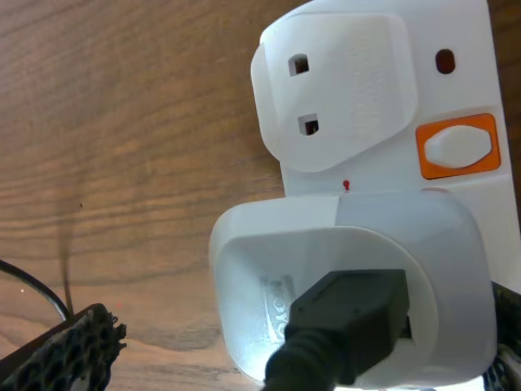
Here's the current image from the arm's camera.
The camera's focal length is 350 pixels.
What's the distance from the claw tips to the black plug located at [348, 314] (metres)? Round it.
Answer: Estimated at 0.05 m.
